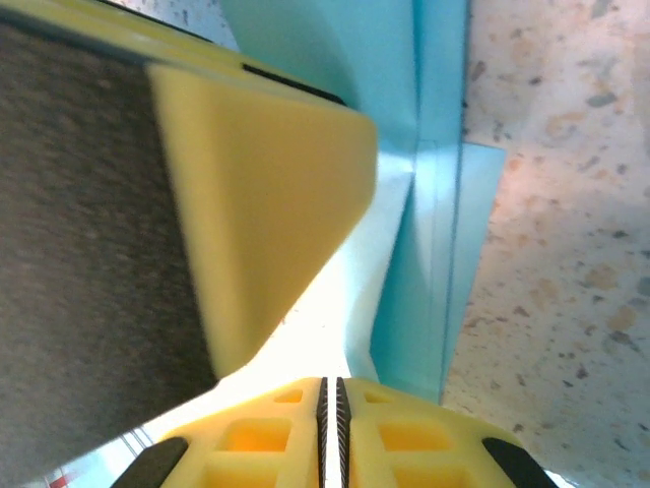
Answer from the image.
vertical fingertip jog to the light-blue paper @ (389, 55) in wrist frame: Up by 7.2 cm
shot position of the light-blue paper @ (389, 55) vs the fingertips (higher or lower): Higher
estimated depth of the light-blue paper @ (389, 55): 7.2 cm
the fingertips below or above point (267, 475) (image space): Above
